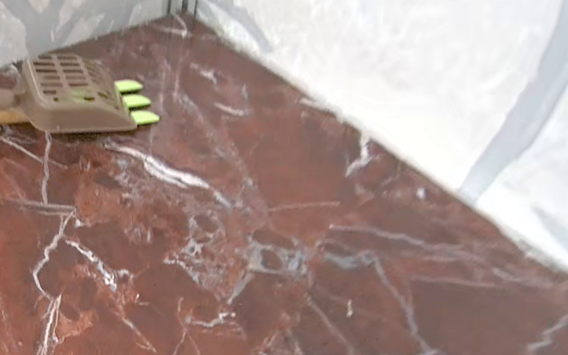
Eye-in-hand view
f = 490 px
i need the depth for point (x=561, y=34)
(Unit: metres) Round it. 0.44 m
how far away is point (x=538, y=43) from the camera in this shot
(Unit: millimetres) 455 mm
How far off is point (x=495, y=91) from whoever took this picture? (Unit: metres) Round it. 0.48 m
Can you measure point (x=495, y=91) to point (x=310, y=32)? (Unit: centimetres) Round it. 18 cm
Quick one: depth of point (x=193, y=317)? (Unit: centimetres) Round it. 32 cm
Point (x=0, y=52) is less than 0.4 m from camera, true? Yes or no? no
